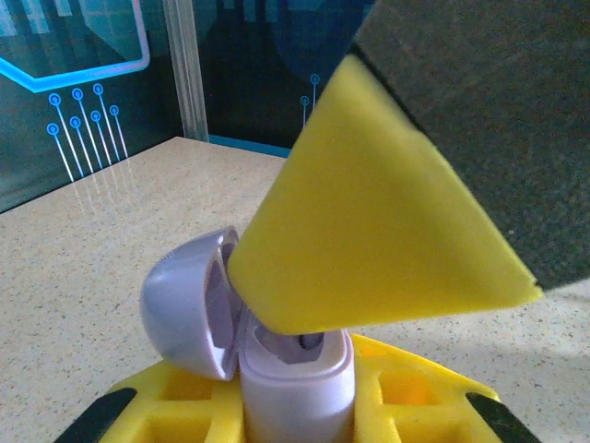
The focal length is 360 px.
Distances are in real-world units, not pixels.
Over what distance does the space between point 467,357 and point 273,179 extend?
379 mm

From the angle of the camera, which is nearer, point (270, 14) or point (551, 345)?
point (551, 345)

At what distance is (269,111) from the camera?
27.27 inches

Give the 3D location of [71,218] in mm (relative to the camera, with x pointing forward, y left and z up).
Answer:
(481, 302, 4)

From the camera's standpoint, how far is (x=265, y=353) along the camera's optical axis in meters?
0.060

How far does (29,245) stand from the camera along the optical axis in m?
0.428

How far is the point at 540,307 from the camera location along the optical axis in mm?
343

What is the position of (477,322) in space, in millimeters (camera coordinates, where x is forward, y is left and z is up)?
(328, -168, -93)

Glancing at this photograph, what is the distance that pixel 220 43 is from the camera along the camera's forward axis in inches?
26.41

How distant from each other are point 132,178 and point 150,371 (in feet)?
1.882

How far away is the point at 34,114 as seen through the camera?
19.86 inches

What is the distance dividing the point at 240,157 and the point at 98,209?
0.839 ft

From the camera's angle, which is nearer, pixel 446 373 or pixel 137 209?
pixel 446 373

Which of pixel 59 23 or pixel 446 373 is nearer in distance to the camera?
pixel 446 373

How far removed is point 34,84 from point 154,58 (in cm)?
22.4

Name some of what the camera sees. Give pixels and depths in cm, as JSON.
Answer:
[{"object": "charging case", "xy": [295, 392], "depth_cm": 5.4}]

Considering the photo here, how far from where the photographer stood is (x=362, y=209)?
1.72 inches

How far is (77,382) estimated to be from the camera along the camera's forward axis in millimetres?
278
